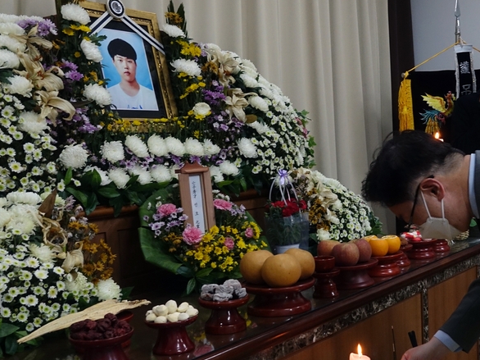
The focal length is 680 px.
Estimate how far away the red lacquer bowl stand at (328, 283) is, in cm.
166.6
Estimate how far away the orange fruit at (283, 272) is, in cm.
146.5
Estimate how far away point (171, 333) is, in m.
1.232
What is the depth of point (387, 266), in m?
1.902
